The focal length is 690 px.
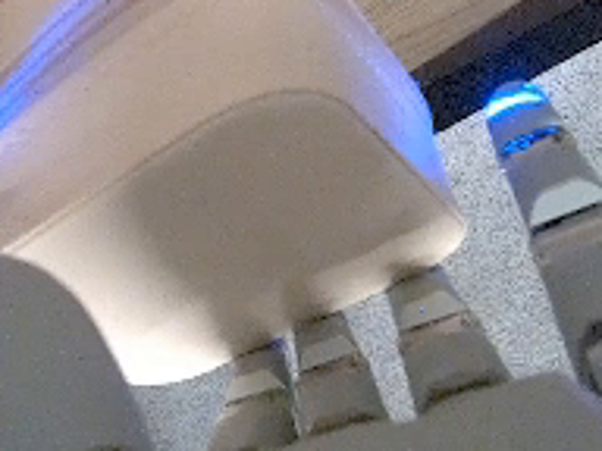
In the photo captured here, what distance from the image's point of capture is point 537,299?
41.1 centimetres

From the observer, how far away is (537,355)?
0.406 metres

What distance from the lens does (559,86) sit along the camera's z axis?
0.418 m

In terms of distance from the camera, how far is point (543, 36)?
0.468 m
